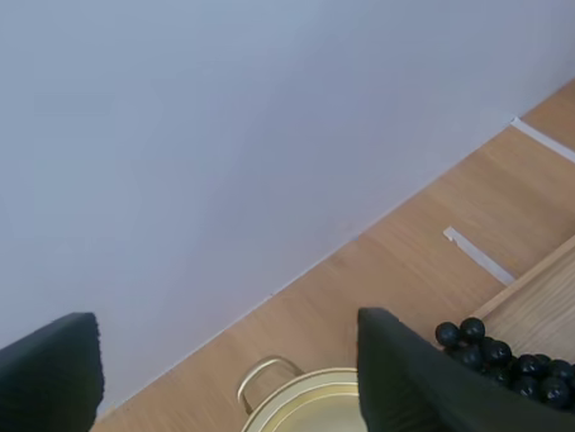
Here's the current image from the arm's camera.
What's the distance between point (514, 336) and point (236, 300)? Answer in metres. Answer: 0.258 m
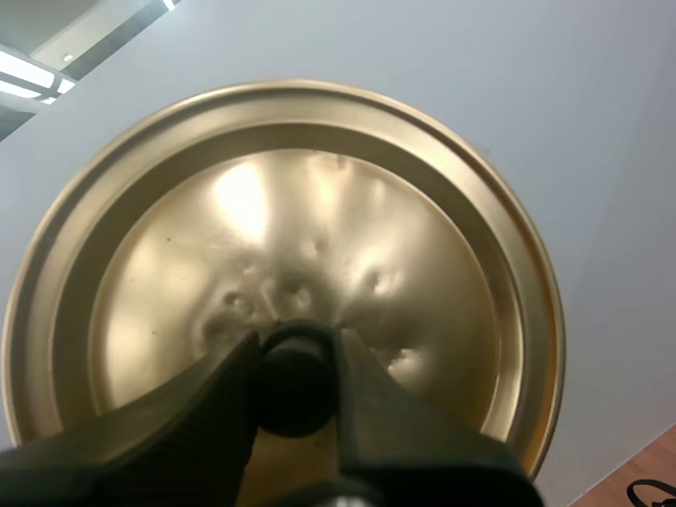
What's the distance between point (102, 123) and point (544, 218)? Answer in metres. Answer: 0.466 m
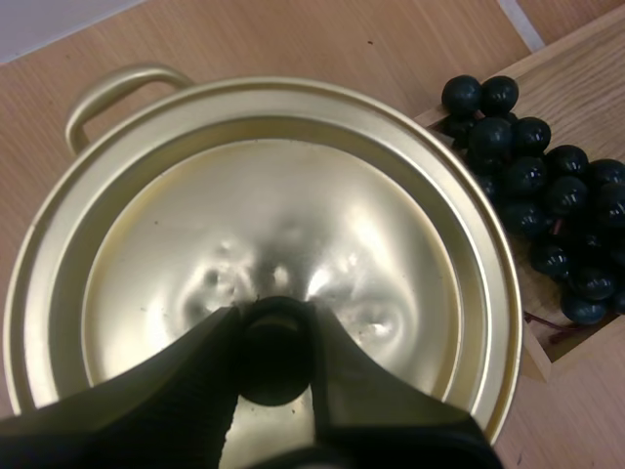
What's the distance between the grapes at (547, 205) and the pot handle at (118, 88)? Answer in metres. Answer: 0.195 m
